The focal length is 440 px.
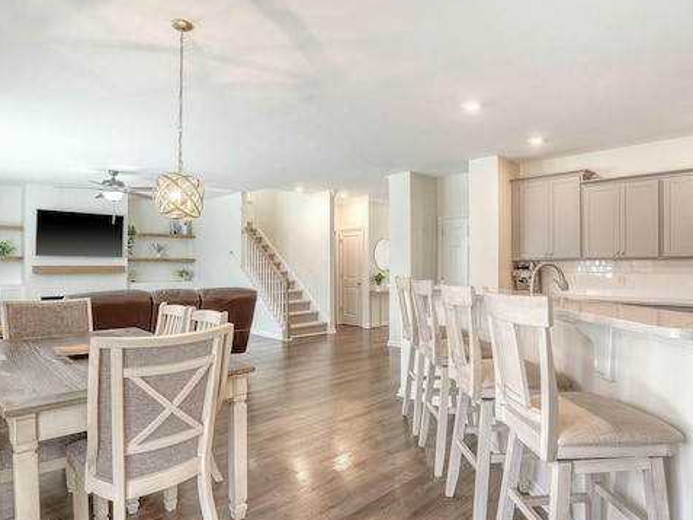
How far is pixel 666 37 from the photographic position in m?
2.58

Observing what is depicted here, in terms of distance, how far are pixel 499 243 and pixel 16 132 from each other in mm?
5626

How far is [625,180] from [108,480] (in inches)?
212

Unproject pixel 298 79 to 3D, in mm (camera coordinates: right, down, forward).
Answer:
(-349, -1340, 3289)

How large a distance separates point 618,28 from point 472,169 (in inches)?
131

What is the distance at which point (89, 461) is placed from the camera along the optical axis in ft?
5.54

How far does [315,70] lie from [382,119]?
1.19m

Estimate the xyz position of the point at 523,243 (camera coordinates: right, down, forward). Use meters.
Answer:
(2.32, -0.22, 5.58)

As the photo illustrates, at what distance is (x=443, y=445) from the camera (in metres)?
2.59

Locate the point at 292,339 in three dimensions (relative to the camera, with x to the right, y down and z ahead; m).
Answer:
(-0.94, 1.40, 7.72)

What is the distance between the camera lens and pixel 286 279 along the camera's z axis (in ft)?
28.8

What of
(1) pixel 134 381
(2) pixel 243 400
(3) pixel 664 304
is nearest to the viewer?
(1) pixel 134 381

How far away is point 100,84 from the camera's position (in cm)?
350

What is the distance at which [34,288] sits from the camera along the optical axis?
8.04 metres

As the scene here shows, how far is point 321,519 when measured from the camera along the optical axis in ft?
7.14

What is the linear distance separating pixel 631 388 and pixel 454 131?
3378mm

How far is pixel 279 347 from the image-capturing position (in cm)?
694

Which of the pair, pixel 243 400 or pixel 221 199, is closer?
pixel 243 400

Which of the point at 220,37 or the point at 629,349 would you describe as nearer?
the point at 629,349

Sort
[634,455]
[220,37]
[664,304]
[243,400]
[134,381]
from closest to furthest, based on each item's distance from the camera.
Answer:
[634,455] < [134,381] < [243,400] < [220,37] < [664,304]

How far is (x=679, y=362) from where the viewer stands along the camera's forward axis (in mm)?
1472

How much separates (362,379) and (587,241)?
3112 mm

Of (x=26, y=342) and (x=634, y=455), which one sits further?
(x=26, y=342)
